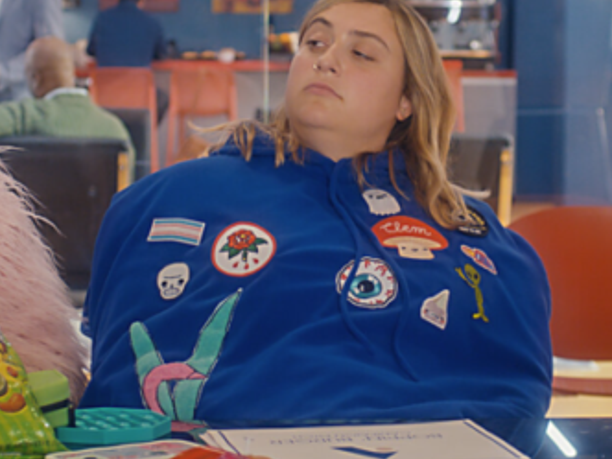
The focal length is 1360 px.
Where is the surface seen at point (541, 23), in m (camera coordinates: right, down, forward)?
(1.22, -1.07, 7.02)

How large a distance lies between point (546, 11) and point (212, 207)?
5323 millimetres

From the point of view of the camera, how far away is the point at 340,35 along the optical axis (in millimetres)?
2185

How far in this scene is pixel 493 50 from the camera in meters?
7.47

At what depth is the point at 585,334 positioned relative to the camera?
9.56 feet

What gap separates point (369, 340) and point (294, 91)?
1.67ft

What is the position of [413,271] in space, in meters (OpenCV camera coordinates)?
(0.15, 0.06, 1.91)

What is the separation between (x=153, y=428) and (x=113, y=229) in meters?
0.74

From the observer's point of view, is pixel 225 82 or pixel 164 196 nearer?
pixel 164 196

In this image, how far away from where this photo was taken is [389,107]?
2182 mm

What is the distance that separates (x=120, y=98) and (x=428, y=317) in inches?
197

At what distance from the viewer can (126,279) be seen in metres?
1.95

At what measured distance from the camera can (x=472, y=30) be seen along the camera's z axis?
25.9ft

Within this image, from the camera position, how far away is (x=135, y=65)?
6.69 metres

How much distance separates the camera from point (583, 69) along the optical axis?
6981 mm

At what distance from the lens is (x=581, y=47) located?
6944mm

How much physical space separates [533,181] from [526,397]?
5271 mm

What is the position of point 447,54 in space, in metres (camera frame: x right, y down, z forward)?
(0.81, -1.00, 7.75)

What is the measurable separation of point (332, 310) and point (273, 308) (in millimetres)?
81
